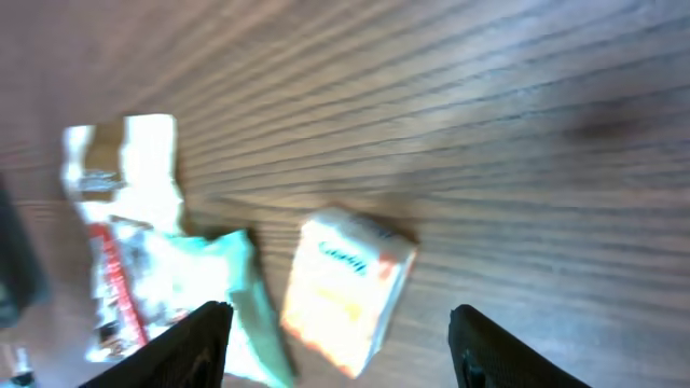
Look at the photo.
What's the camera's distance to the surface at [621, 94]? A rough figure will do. 11 centimeters
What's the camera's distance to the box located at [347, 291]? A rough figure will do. 16 centimeters
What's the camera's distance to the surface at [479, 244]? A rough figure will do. 15 centimeters
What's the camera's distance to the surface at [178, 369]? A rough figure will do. 7 centimeters
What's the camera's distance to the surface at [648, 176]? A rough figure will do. 11 centimeters
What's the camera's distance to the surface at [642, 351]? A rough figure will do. 13 centimeters
